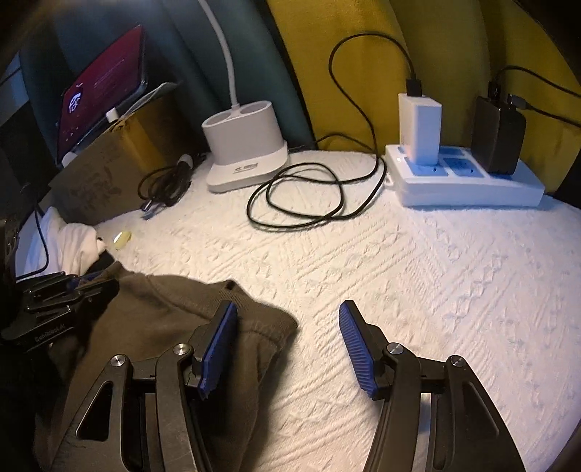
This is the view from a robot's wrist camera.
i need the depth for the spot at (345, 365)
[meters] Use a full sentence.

The spot at (345, 365) sits 0.11 meters from the camera.

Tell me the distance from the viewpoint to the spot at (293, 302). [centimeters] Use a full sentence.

From the viewpoint of this photo, the spot at (293, 302) is 14 centimeters away.

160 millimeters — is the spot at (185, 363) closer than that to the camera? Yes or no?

yes

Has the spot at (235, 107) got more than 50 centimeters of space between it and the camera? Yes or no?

no

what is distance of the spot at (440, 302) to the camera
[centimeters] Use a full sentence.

The distance between the lens and the spot at (440, 302) is 11 centimeters.

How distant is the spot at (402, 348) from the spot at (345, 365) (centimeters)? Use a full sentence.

A string stretched from the spot at (345, 365) to the spot at (402, 348) would measure 4 centimeters.

